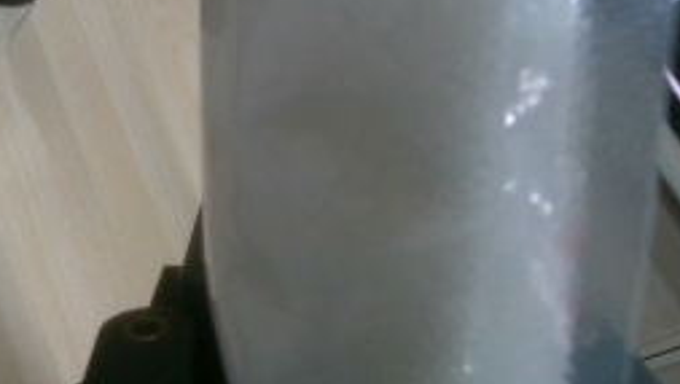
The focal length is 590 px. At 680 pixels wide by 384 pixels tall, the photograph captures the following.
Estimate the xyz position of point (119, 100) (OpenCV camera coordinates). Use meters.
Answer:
(-0.099, -0.041, 0.252)

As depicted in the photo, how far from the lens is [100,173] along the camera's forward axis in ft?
0.733

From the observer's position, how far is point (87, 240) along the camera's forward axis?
20.3cm

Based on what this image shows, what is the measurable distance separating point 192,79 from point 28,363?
0.581 ft

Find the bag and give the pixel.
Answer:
(423,205)

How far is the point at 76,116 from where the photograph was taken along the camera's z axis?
22.9cm

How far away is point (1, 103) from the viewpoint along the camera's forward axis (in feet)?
0.667

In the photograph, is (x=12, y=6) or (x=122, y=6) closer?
(x=12, y=6)

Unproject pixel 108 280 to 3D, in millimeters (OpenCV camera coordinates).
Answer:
(-83, 32, 201)

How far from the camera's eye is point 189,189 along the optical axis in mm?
257

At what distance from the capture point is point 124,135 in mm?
244

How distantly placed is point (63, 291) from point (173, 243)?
55mm

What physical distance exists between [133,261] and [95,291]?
0.022m

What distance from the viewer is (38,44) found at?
0.232 metres

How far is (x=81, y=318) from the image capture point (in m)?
0.186
